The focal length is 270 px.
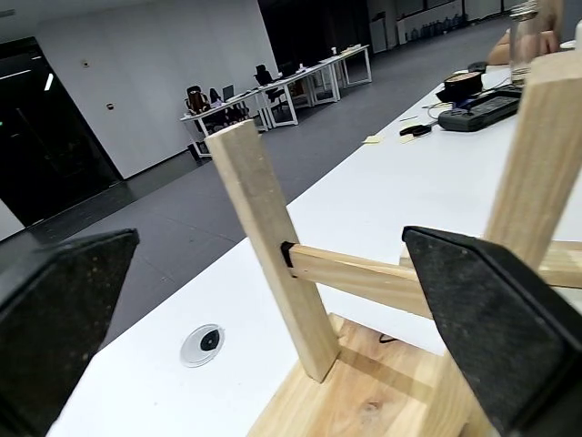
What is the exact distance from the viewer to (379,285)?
0.16 m

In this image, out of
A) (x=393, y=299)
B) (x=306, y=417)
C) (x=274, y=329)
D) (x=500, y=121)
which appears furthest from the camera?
(x=500, y=121)

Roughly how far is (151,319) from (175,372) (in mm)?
137

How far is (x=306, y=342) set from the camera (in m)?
0.23

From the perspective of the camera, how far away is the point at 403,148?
0.72m

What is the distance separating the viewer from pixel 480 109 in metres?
0.67

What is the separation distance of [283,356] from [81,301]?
27.4cm

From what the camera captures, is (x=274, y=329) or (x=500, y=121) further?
(x=500, y=121)

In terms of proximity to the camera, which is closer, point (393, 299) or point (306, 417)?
point (393, 299)

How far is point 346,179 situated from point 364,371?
0.51 meters

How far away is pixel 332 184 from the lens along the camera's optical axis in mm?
689

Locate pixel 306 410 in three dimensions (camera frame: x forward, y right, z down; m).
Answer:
(0.228, 0.016, 0.150)

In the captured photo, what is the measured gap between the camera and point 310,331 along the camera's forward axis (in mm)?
232

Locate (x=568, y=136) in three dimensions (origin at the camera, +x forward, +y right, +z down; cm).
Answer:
(8.1, 8.4, -2.8)

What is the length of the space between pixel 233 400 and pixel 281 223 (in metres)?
0.20

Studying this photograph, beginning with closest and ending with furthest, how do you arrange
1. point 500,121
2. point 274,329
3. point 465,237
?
point 465,237
point 274,329
point 500,121

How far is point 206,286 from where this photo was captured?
47.3cm

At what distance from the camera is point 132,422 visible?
29.4 cm

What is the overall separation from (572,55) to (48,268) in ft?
0.54

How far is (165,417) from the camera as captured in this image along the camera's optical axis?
0.945ft

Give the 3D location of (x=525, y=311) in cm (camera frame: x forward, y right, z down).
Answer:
(5.0, 4.3, 1.5)

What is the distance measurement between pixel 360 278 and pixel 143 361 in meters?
0.34

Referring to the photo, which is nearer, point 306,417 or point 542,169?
point 542,169
